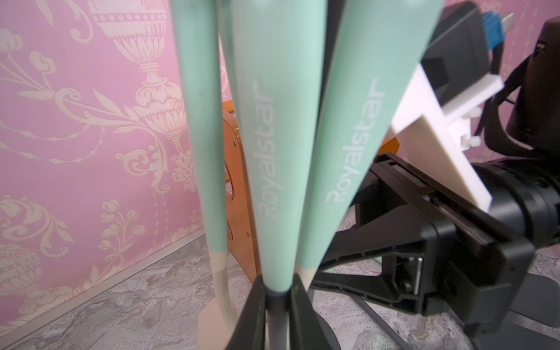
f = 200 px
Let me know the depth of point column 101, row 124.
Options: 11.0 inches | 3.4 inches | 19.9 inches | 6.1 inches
11.0 inches
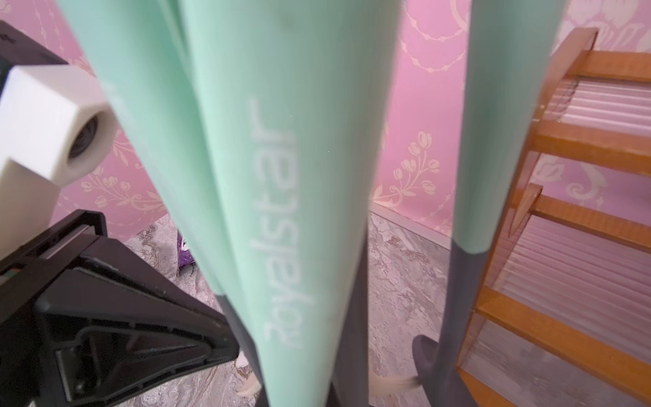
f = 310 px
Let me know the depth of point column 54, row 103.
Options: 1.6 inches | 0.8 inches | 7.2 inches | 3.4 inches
3.4 inches
